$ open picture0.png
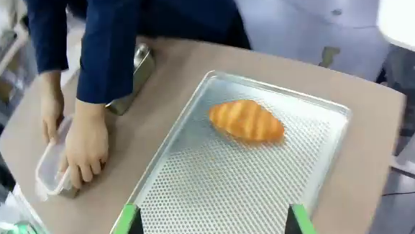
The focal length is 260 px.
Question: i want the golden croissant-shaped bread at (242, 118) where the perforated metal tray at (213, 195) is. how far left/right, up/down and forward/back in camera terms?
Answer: Left: 4.8 cm, down: 13.1 cm and forward: 0.4 cm.

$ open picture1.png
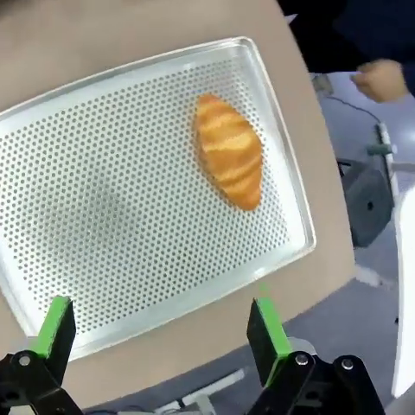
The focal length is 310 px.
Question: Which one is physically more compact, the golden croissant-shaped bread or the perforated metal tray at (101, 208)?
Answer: The golden croissant-shaped bread.

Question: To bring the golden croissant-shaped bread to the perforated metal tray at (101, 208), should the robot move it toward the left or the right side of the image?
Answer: Left.

